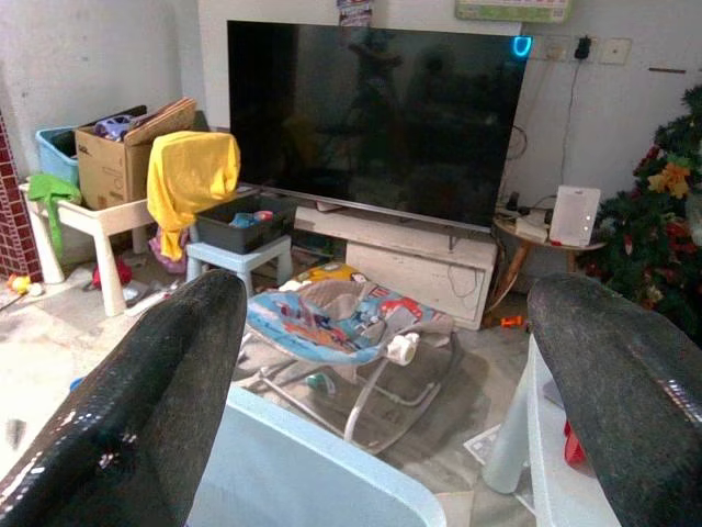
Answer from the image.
What's the z-distance of point x=249, y=467 from the camera?
a. 0.394 m
b. 0.231 m
c. 0.135 m

a

What's the camera's distance to point x=181, y=260?
a. 0.751 m
b. 1.571 m

b

Distance of point x=282, y=473 relative to point x=249, y=467?
a. 0.036 m
b. 0.022 m
c. 0.014 m
d. 0.009 m

a

